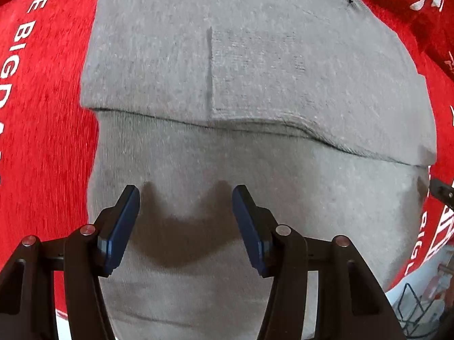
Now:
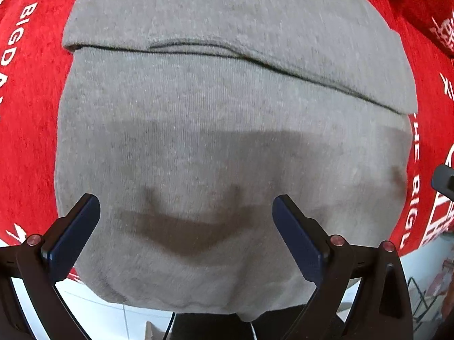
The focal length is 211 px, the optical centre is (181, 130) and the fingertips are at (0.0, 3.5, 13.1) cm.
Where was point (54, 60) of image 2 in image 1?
[67, 117]
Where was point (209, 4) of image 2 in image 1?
[280, 63]
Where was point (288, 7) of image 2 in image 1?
[352, 67]
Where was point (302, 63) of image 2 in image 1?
[366, 144]
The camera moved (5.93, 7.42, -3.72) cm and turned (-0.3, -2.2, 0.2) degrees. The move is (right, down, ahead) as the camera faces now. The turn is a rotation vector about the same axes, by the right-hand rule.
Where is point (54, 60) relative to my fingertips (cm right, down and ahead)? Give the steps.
Same point in image 1: (67, 117)
Lens distortion: too large to triangulate
Depth by eye ≈ 22.0 cm
Right of the camera ≈ -16.1 cm
Down from the camera ≈ -8.8 cm
Offset = (right, down, depth) − fingertips = (-16.1, -8.8, 22.0) − (0.0, 3.5, 13.1) = (-16.1, -12.3, 8.9) cm
If I closed now, would that point be between the fingertips? no
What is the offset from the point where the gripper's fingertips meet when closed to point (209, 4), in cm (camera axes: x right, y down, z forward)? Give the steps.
Same point in image 1: (280, 63)
Lens distortion: too large to triangulate
Depth by eye ≈ 19.3 cm
Right of the camera ≈ 3.0 cm
Down from the camera ≈ -13.3 cm
Offset = (right, down, depth) − fingertips = (3.0, -13.3, 19.3) − (0.0, 3.5, 13.1) = (3.0, -16.8, 6.2) cm
If I closed now, would that point be between the fingertips? no
